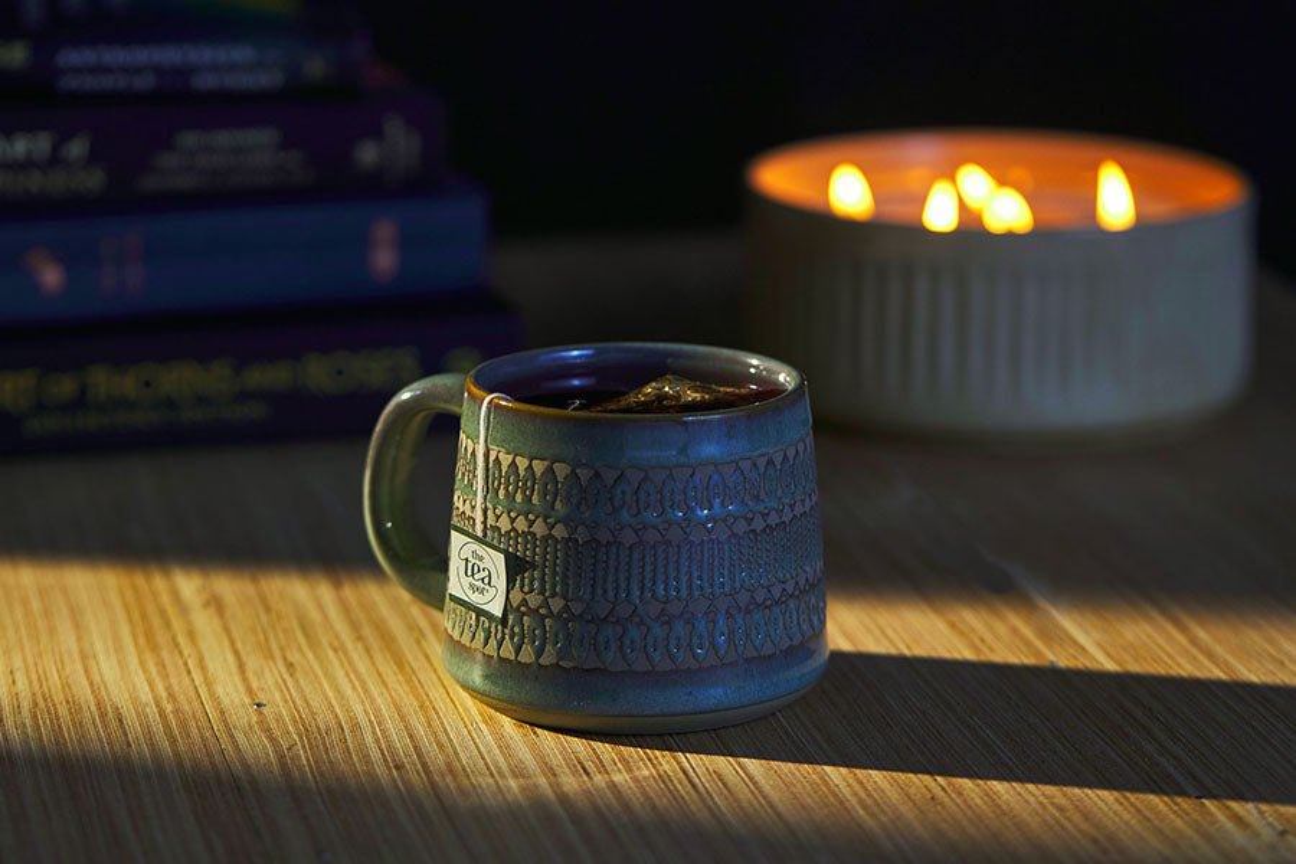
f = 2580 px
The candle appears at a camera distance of 90.4 centimetres.
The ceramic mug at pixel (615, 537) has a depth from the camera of 66.4 centimetres.
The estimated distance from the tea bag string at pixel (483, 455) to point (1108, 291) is 31.0 centimetres.
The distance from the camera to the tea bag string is 67.7 centimetres.
